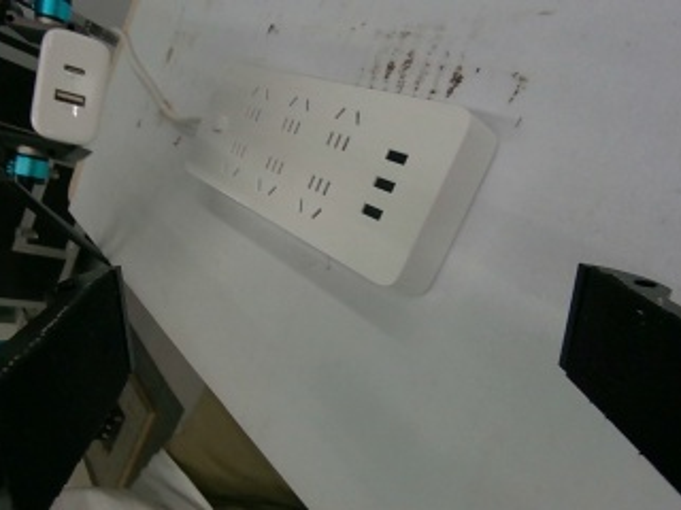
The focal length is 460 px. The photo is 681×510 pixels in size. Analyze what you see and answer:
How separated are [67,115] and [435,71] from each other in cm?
18.2

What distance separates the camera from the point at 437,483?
208 mm

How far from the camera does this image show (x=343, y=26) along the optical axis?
30.2 centimetres

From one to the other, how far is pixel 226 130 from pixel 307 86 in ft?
0.249

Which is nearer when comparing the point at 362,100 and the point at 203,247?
the point at 362,100

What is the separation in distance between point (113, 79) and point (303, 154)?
42.1 cm

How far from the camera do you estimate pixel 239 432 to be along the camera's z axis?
0.459 m

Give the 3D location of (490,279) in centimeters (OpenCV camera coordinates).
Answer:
(6.5, 1.1, 21.0)

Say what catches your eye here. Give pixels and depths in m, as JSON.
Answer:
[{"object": "charger", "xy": [69, 86], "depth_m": 0.190}, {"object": "strip", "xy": [339, 168], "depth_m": 0.241}]

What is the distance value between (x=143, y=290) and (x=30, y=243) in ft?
8.392

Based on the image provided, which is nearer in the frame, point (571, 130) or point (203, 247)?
point (571, 130)

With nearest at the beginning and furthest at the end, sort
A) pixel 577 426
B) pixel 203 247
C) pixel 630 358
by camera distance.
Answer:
1. pixel 630 358
2. pixel 577 426
3. pixel 203 247

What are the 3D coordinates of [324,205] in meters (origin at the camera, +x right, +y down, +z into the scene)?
(-0.009, -0.026, 0.243)

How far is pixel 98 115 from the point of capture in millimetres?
198

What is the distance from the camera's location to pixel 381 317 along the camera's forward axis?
0.791ft

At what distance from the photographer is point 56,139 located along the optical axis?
0.631ft

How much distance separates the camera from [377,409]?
0.233m

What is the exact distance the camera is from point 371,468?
0.230m
